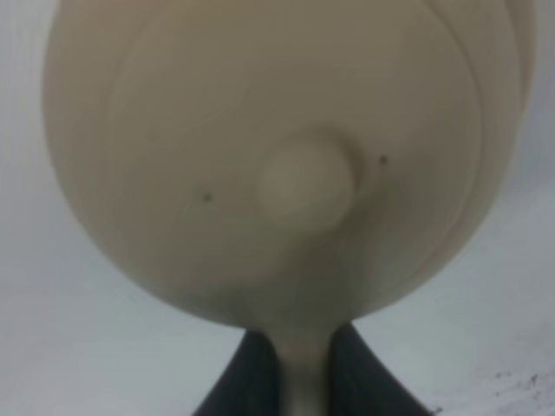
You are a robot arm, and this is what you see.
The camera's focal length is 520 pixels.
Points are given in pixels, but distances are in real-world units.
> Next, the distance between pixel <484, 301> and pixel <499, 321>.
1.0 cm
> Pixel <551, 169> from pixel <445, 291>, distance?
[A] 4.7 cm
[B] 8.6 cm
A
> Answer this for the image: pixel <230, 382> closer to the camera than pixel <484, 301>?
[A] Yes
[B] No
A
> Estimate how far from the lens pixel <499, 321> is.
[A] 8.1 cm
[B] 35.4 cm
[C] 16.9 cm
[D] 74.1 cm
C
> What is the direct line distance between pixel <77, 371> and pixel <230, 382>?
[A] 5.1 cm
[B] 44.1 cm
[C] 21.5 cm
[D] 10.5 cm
D
